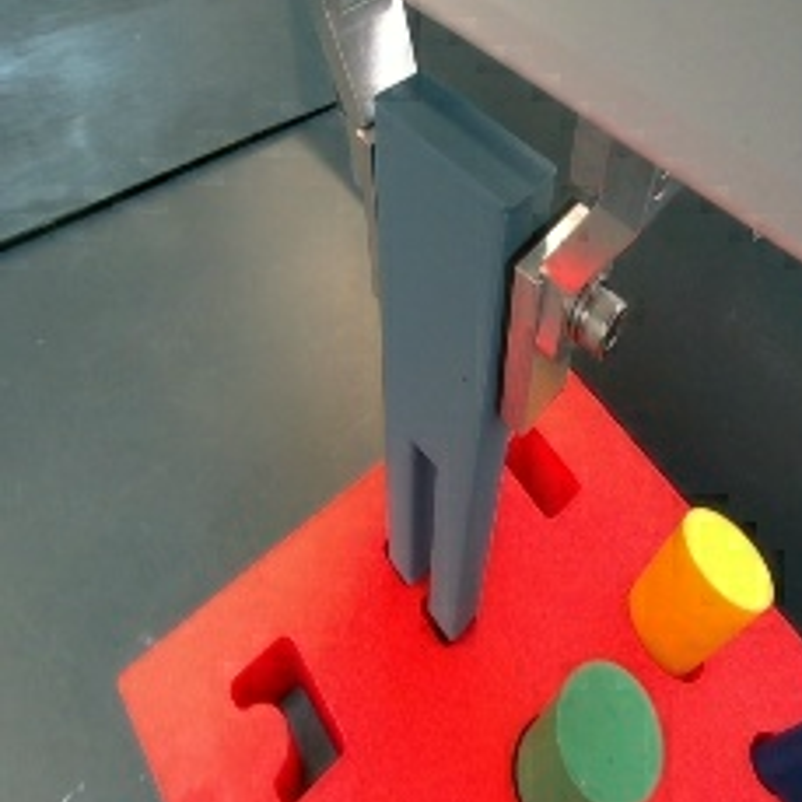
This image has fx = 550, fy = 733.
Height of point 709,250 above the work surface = 9.3 centimeters.
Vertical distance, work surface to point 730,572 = 10.0 centimeters.
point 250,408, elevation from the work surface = 0.0 centimeters.
